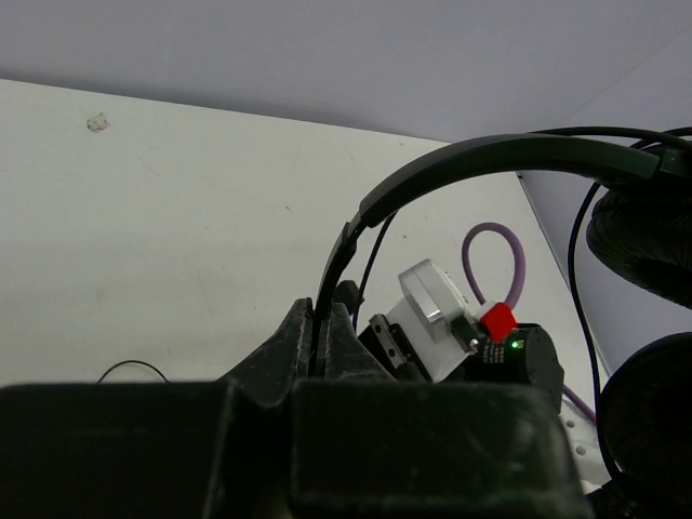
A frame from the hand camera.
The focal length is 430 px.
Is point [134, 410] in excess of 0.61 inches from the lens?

Yes.

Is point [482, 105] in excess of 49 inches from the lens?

No.

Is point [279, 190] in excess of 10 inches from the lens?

Yes.

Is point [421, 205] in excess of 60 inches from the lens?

No.

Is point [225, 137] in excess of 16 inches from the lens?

Yes.

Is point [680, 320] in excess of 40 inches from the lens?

No.

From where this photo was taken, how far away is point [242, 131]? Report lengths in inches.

25.2 inches.

